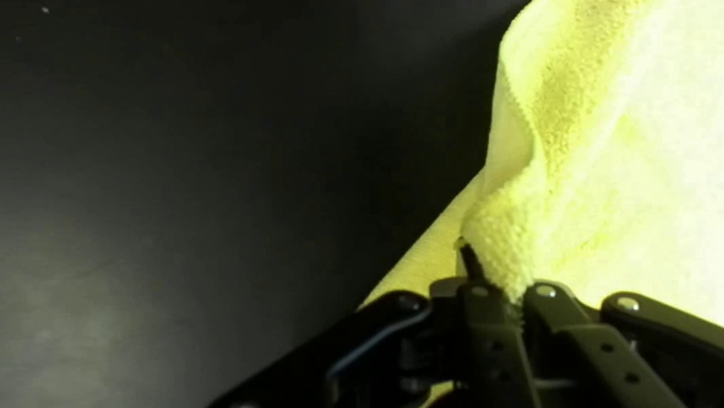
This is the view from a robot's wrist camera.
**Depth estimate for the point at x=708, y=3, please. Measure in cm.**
Approximately 19.3 cm.

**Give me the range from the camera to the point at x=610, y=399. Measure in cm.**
Close to 8.1 cm.

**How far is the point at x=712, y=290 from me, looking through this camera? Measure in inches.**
I'd say 8.1 in.

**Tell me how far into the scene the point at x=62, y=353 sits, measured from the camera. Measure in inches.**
Roughly 8.6 in.

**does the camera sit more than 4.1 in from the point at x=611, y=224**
Yes.

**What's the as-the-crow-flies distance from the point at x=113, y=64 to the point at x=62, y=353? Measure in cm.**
Approximately 12.2 cm.

